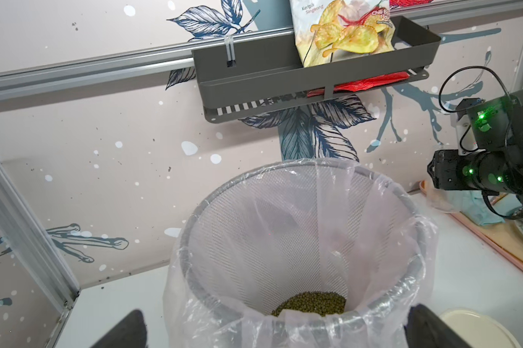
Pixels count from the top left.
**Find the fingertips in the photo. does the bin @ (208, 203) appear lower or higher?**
Higher

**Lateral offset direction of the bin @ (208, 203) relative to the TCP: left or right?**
Left

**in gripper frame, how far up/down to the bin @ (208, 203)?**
8.0 cm down

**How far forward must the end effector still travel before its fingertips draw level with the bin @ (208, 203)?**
19.7 cm

